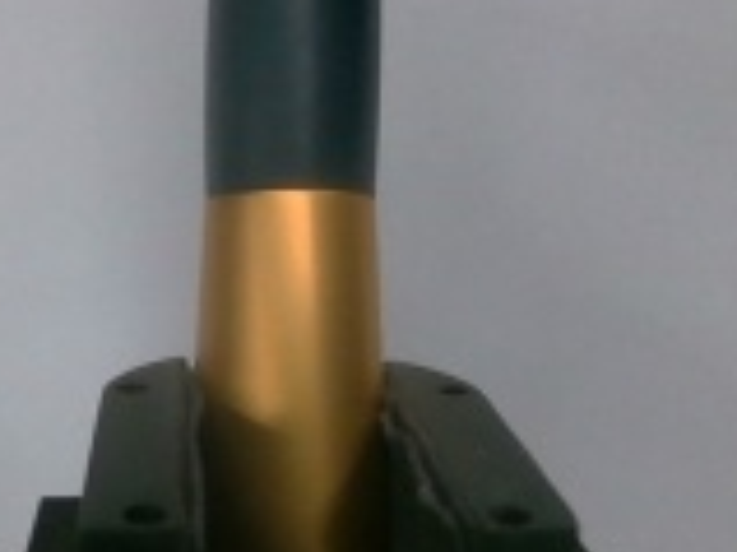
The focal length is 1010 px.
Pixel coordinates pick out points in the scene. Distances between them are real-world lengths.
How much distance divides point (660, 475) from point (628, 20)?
6.9 cm

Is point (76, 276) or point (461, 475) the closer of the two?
point (461, 475)

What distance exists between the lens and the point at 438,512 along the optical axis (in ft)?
0.229

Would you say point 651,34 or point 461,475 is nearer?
point 461,475

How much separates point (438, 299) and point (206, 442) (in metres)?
0.075

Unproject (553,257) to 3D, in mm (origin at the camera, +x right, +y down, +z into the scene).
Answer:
(26, -2, 155)

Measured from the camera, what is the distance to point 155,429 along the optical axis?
78mm

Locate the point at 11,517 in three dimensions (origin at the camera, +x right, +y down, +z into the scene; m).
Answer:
(-0.053, 0.036, 0.141)

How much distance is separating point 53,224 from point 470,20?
0.238ft

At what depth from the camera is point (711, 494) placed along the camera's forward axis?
146 mm

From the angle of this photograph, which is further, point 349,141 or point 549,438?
point 549,438

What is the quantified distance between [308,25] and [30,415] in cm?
8.8

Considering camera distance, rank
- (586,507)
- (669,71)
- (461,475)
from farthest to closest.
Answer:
(669,71) → (586,507) → (461,475)

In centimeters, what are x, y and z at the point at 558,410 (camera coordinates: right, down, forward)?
(2.6, 1.9, 14.9)

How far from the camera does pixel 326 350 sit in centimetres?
8.1

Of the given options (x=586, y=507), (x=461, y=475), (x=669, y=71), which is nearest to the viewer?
(x=461, y=475)

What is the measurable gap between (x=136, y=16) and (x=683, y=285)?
0.094 metres

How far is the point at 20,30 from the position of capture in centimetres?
16.6

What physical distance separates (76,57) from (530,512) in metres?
0.123

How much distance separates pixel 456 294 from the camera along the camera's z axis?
153 millimetres

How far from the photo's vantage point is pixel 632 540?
14.3 cm

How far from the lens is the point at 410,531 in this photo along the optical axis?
7.5cm

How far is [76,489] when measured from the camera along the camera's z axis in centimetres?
14.3
